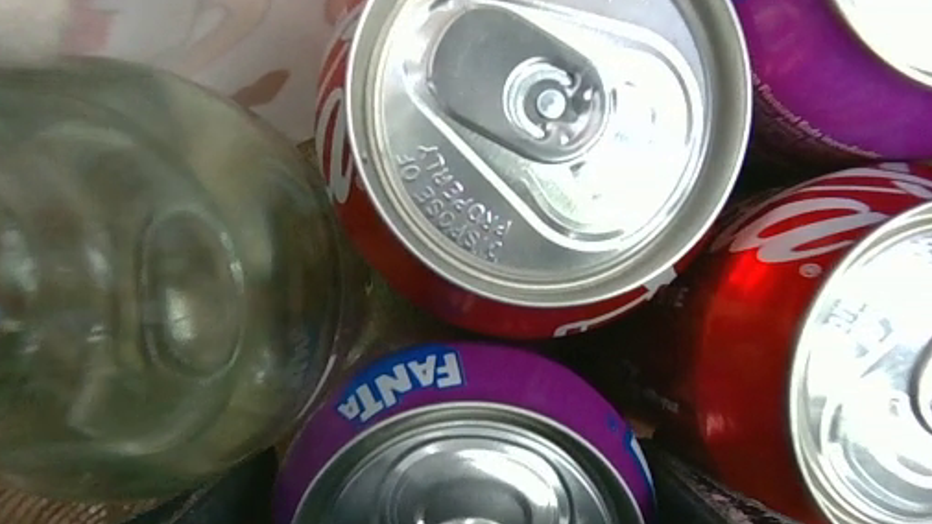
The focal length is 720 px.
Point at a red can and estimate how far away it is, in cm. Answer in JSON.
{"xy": [525, 61], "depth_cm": 9.4}
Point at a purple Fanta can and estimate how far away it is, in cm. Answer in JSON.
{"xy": [462, 504], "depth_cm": 9.9}
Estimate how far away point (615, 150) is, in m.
0.096
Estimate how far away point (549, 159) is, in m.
0.096
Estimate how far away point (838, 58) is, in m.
0.102
